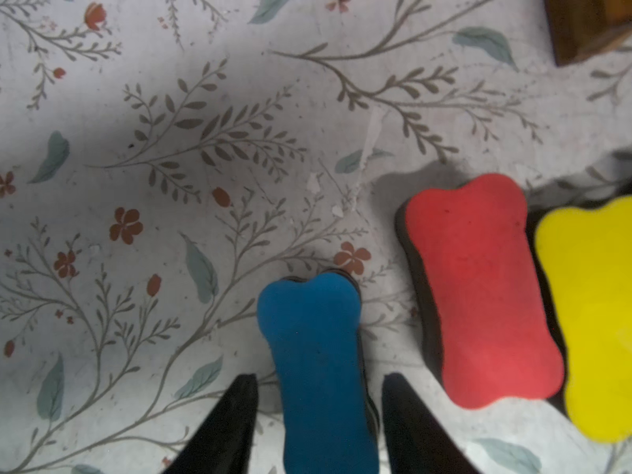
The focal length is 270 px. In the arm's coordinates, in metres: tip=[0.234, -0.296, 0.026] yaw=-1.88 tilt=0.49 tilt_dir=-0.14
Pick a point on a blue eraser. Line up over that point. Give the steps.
Blue eraser: at (312, 329)
Spot straight below the gripper: (315, 387)
Gap right in the picture ≈ 0.000 m
Gap up in the picture ≈ 0.021 m
Picture right, in the arm's axes = (cos(yaw), sin(yaw)) = (cos(-1.88), sin(-1.88)) = (-0.304, -0.953)
Picture up, in the arm's axes = (-sin(yaw), cos(yaw)) = (0.953, -0.304)
Move = gap right · picture right + gap up · picture up = 0.000 · (-0.304, -0.953) + 0.021 · (0.953, -0.304) = (0.020, -0.006) m
New position = tip + move = (0.234, -0.296) + (0.020, -0.006) = (0.254, -0.302) m
Distance to move = √(0.020² + (-0.006)²) = 0.021 m
Lined up before moving (within 0.02 m)? 0.021 ≥ 0.02, so no
